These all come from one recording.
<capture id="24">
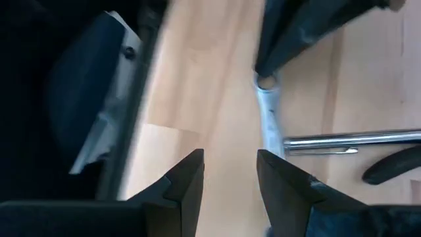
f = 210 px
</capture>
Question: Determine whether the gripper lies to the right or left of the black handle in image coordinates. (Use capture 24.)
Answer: left

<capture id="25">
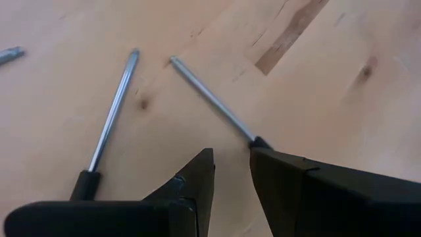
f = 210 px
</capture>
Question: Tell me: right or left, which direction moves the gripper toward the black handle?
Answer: left

